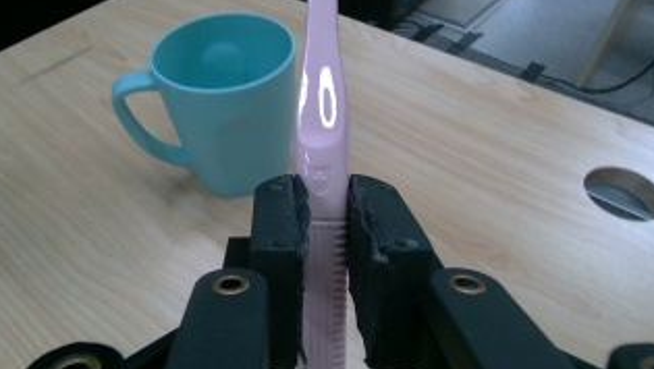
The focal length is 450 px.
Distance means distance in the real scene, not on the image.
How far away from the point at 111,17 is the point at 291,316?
523 mm

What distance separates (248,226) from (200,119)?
84 millimetres

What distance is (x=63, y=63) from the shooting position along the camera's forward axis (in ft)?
1.410

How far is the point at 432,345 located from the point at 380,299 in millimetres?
11

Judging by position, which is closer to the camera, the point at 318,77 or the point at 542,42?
the point at 318,77

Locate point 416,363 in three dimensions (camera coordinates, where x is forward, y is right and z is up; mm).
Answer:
(82, 16, -32)

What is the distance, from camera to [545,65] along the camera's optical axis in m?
1.566

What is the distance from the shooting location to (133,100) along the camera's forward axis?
0.392 m

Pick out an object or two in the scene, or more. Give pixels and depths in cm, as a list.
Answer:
- mug (225, 98): 24.4 cm
- toothbrush (322, 139): 9.4 cm

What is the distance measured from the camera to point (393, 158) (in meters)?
0.350

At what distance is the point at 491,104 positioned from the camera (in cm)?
39.5

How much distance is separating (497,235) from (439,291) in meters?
0.254

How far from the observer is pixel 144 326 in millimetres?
254

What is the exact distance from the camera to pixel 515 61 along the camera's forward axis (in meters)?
1.584

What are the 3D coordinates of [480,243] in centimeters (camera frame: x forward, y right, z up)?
(30.1, 9.8, -3.8)

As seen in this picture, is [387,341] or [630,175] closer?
[387,341]

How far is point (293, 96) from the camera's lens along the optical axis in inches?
11.36

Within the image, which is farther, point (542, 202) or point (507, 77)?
point (507, 77)
